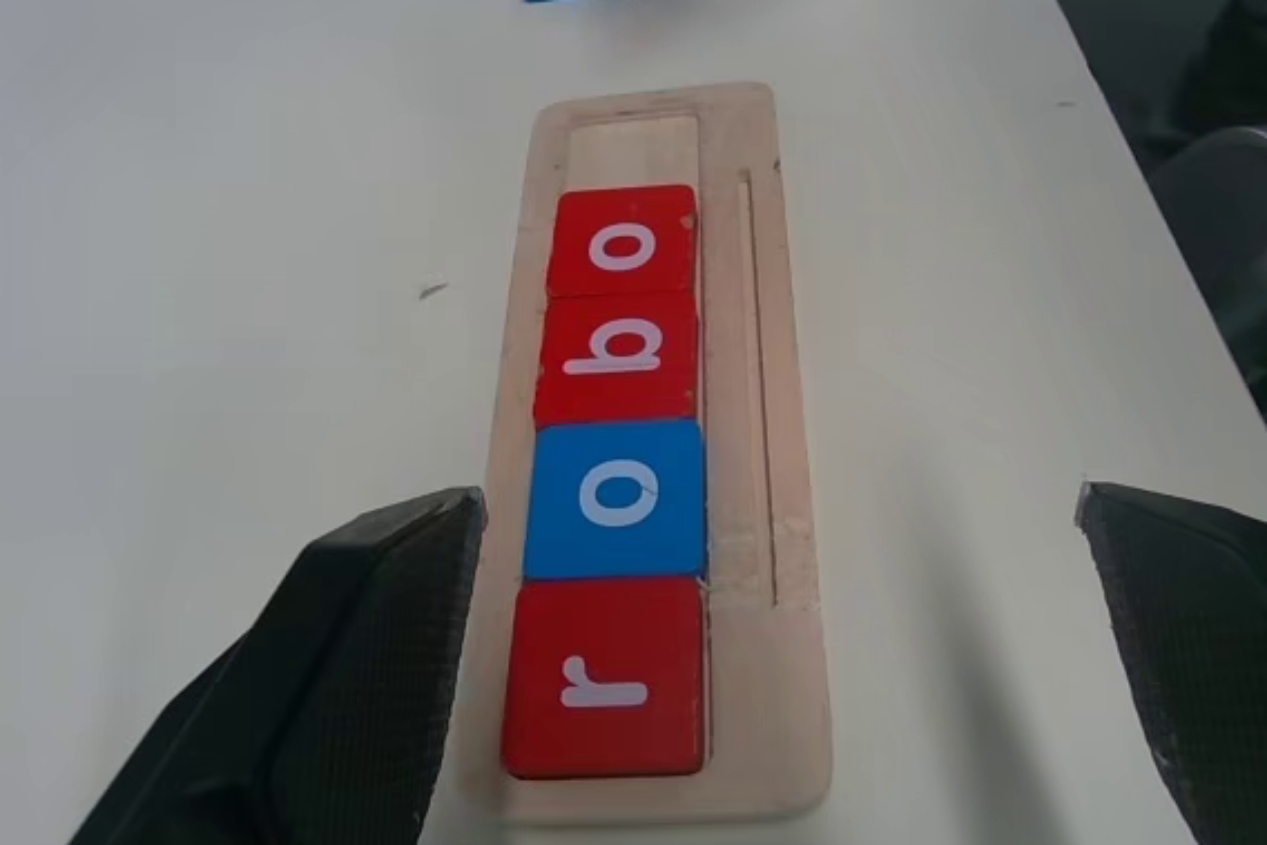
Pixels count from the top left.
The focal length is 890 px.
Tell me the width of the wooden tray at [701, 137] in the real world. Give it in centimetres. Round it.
6

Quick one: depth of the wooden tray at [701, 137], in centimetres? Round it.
20

